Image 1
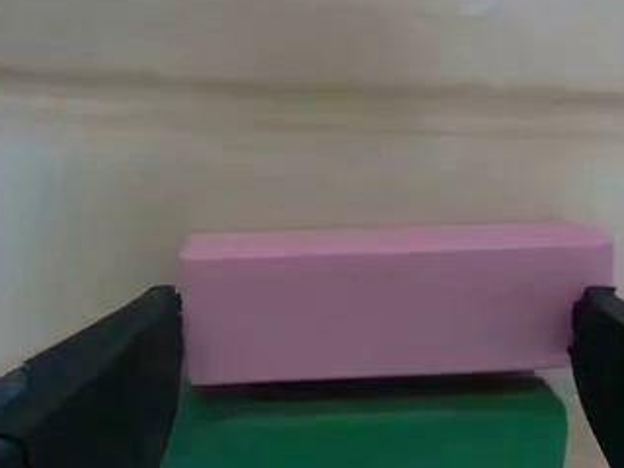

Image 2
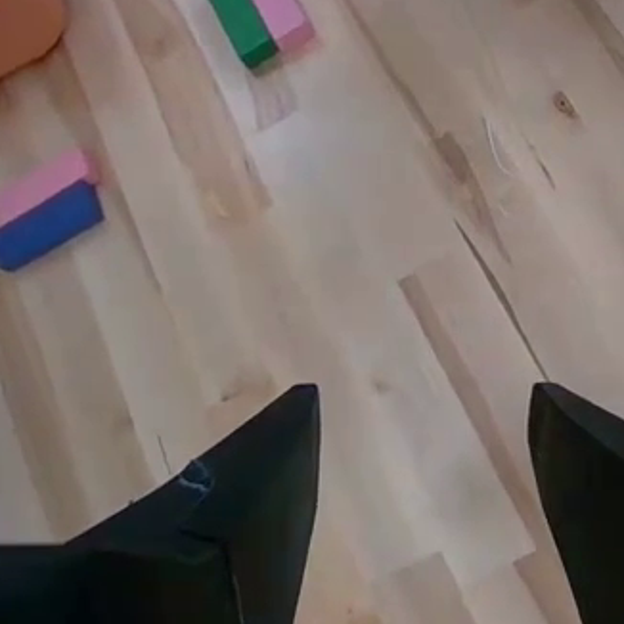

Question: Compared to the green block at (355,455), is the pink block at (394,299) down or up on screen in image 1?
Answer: up

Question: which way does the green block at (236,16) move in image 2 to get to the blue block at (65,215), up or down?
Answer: down

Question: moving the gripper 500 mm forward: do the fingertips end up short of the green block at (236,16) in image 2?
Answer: no

